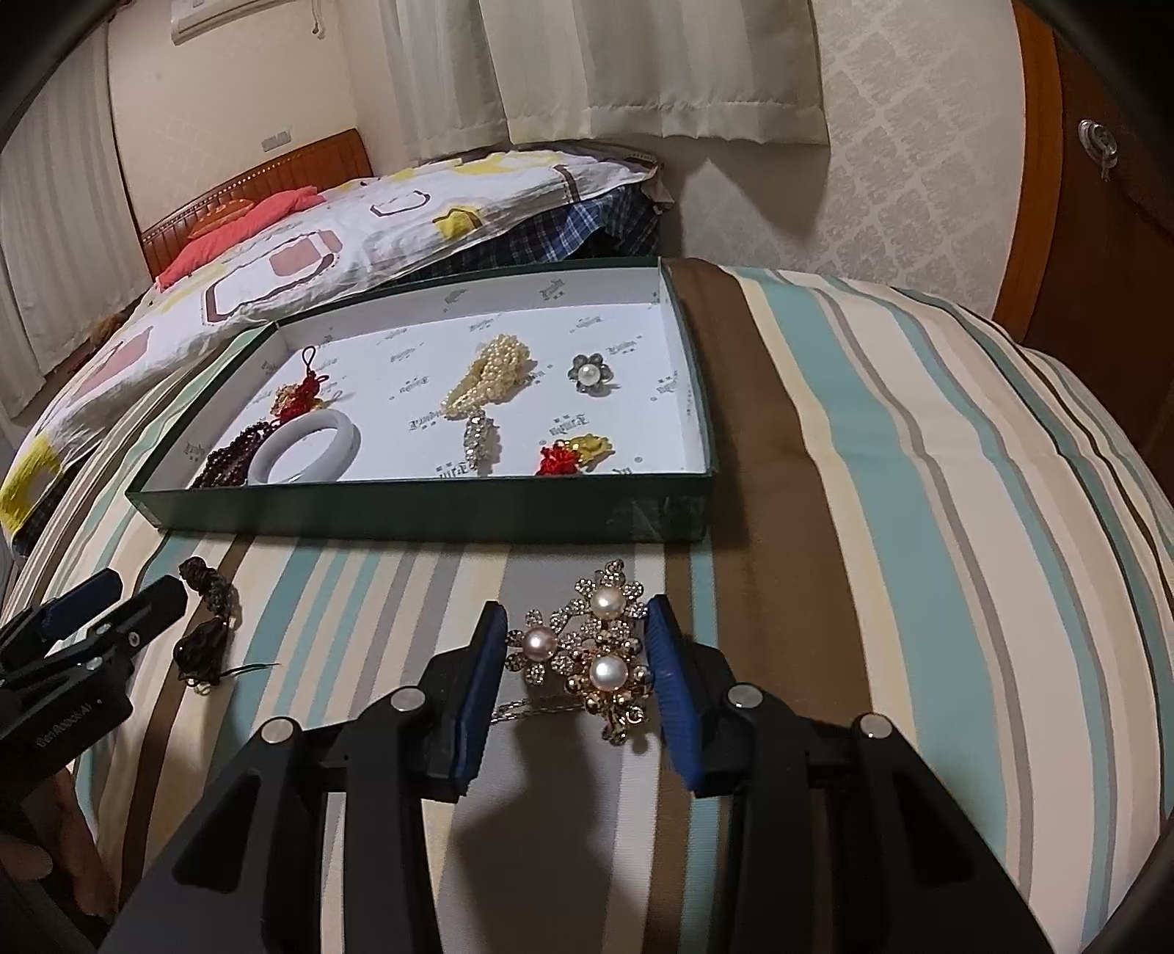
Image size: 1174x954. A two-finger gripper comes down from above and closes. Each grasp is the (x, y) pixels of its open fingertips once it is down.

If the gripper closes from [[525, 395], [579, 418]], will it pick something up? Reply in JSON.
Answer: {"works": false, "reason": "misses"}

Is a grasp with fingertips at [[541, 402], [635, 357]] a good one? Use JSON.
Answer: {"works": true}

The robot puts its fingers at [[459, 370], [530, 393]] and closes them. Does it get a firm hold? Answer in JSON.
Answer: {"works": true}

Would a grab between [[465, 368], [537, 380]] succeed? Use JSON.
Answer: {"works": true}

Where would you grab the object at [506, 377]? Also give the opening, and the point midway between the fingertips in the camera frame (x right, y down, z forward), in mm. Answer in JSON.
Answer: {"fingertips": [[455, 368], [542, 390]], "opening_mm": 63, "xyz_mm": [-41, -67, 232]}

